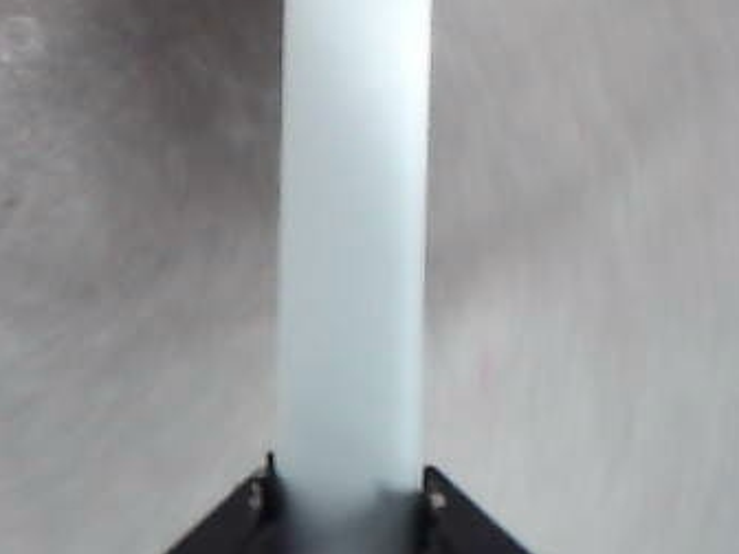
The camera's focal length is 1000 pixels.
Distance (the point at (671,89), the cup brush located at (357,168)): 196 mm
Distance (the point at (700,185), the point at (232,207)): 131 mm
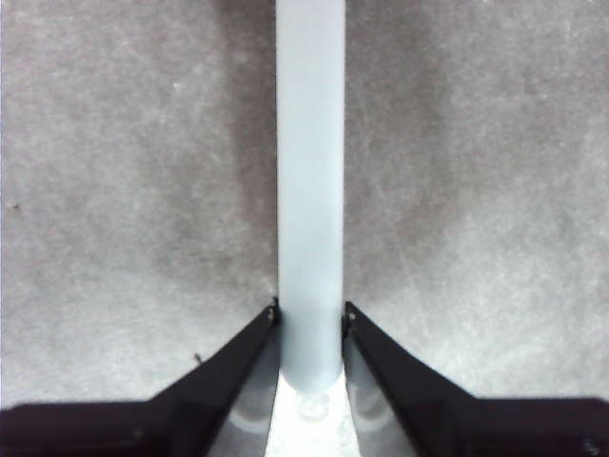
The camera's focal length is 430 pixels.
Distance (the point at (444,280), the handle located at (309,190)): 72 mm
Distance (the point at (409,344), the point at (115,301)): 107 mm
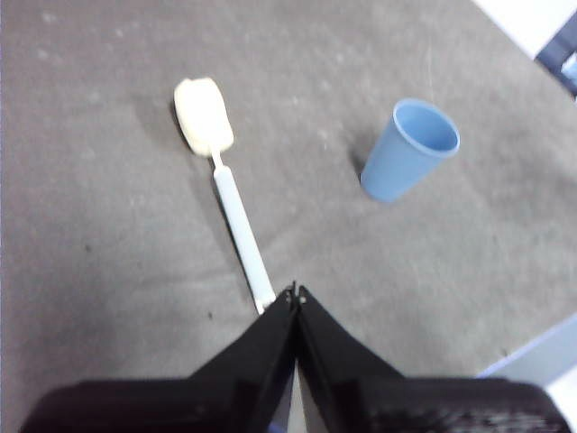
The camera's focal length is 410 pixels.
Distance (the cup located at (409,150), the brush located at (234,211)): 192 mm
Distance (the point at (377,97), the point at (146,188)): 390 mm
